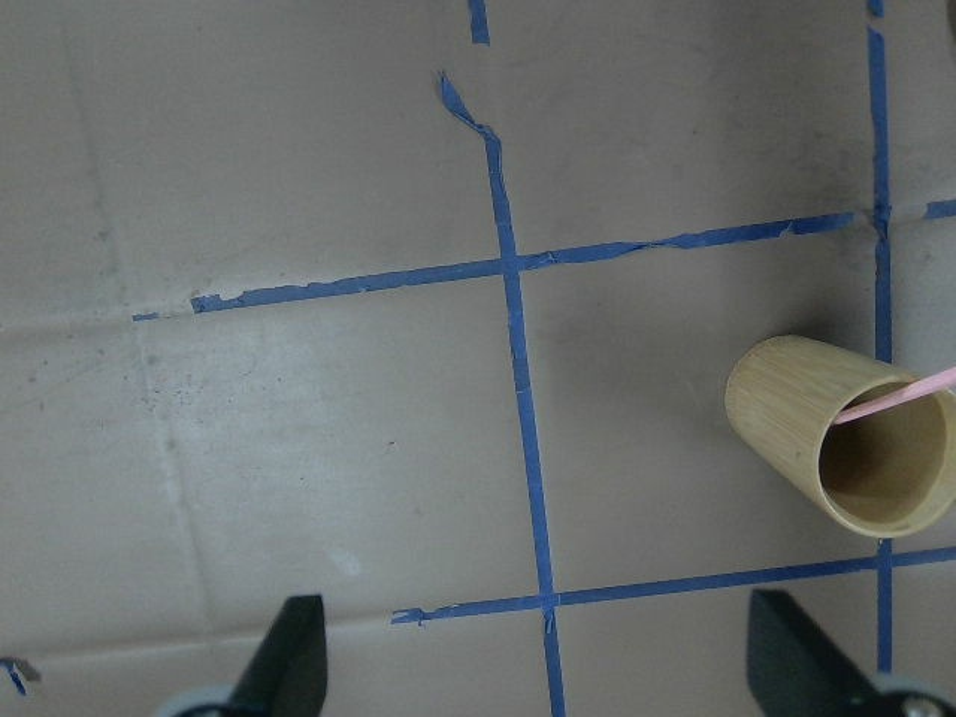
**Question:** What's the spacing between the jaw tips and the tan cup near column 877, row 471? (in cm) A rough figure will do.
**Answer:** 31

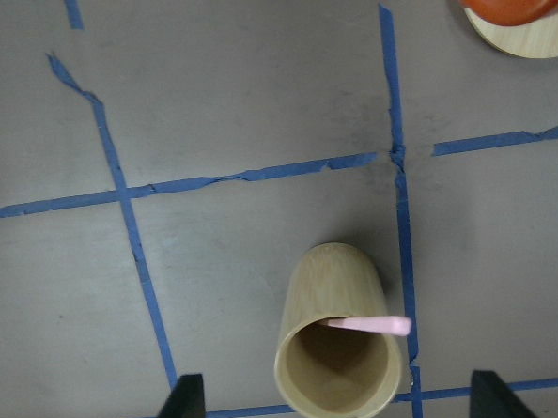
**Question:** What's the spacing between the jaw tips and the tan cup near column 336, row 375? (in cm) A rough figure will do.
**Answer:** 18

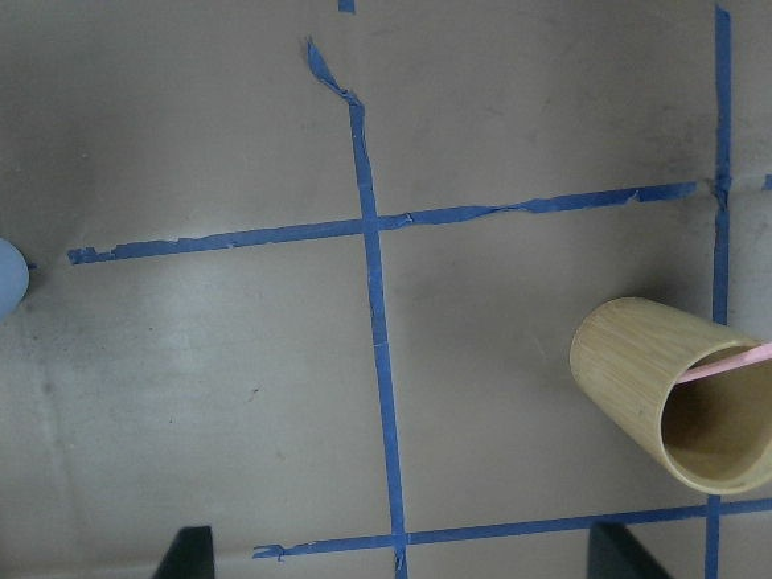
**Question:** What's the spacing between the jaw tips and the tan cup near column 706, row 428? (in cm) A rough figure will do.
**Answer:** 29

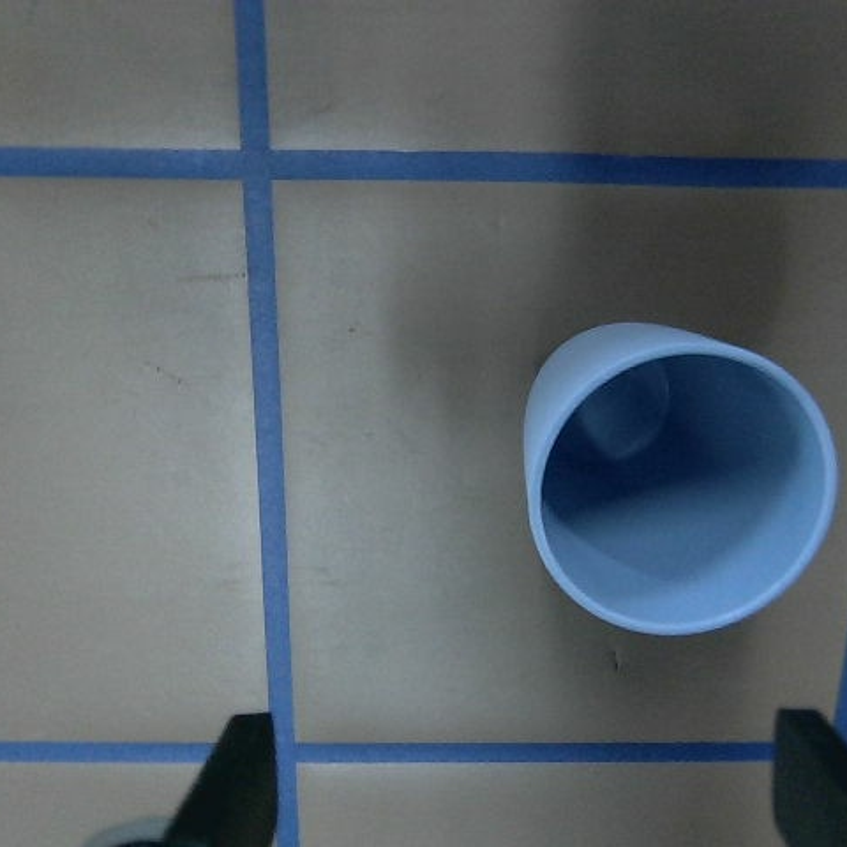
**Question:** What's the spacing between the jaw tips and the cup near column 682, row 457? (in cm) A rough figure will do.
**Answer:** 16

